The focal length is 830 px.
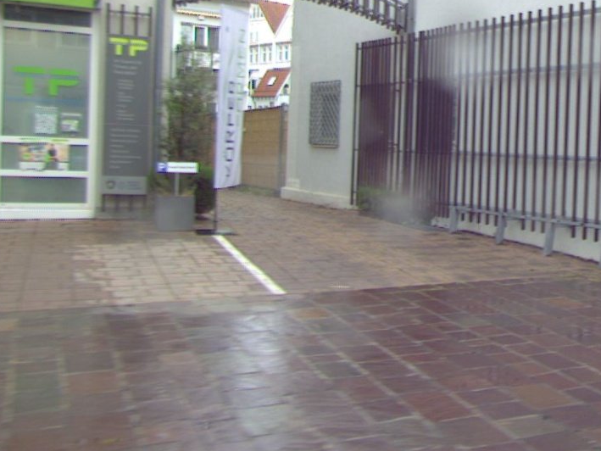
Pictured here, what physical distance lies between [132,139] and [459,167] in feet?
15.3

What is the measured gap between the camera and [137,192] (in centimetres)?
1288

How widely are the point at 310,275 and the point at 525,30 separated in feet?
15.3

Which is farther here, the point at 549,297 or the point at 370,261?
the point at 549,297

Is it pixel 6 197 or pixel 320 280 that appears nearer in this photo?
pixel 320 280

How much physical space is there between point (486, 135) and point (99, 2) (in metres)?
5.72

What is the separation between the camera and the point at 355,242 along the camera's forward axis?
10.5m

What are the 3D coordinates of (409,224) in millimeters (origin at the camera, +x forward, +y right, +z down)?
(12181, 1597, -3)

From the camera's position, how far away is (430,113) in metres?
12.7

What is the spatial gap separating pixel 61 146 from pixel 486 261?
6532 mm

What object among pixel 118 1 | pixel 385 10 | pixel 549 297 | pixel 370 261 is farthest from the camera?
pixel 385 10

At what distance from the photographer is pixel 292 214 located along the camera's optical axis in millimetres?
12970

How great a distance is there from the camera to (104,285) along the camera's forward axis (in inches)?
319

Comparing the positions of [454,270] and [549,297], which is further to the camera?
[549,297]

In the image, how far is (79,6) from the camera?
1249 cm

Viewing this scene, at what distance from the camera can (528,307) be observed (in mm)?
10739

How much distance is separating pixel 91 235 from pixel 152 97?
105 inches

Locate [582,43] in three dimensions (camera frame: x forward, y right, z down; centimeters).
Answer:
(975, 345, -214)

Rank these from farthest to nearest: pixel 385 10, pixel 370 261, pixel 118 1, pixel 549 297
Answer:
pixel 385 10
pixel 118 1
pixel 549 297
pixel 370 261

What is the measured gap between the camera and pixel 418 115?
13073 millimetres

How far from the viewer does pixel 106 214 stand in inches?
495

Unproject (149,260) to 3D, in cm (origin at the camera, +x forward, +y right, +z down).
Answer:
(914, -147, 33)

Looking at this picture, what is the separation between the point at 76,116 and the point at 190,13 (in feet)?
105
